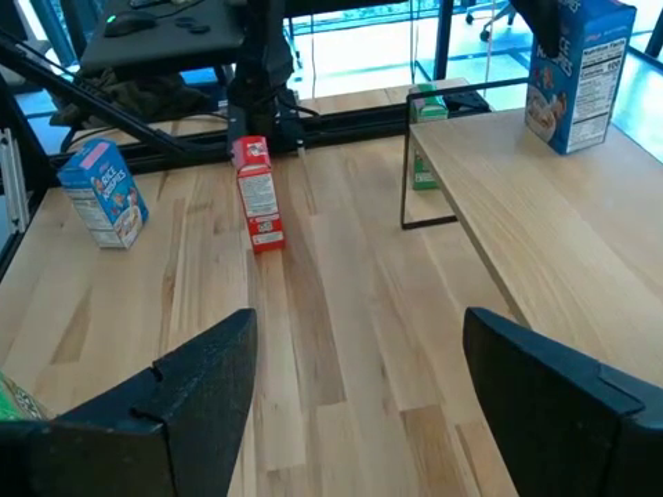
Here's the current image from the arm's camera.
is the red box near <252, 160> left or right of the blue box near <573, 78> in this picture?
Left
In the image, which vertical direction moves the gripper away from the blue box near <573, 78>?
Down
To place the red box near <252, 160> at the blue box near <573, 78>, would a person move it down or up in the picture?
Up
